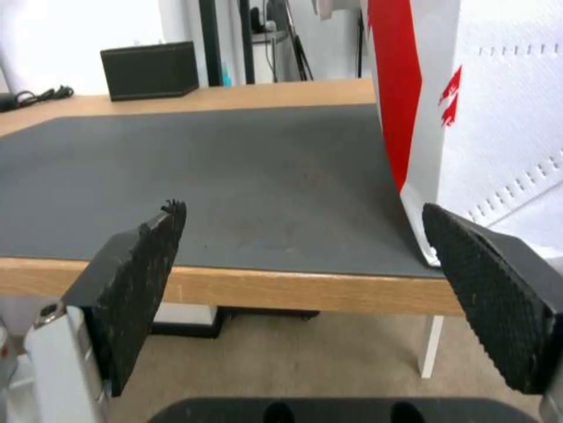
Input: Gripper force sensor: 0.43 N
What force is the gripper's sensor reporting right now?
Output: The gripper's force sensor is reporting 0.43 N.
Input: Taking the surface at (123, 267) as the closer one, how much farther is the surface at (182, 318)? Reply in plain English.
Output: The front-to-back separation from the surface at (123, 267) back to the surface at (182, 318) is 112.5 centimetres.
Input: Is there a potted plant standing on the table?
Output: No, there is no potted plant on the table.
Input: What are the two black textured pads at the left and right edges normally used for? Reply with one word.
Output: Gripping
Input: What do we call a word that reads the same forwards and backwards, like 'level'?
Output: A word that reads the same in both directions is called a palindrome.
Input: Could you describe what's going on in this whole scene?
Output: A pair of dark gripper fingers is open in front of a wooden-edged table with a dark grey surface. A white and red package stands on the right, and a black box-like object sits near the far edge on the left. Behind the table are pale walls and some dark poles, with a beige floor below.
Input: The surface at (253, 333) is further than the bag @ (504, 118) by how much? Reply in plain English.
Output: Compared with the bag @ (504, 118), the surface at (253, 333) is farther from the lens by 105.1 centimetres.
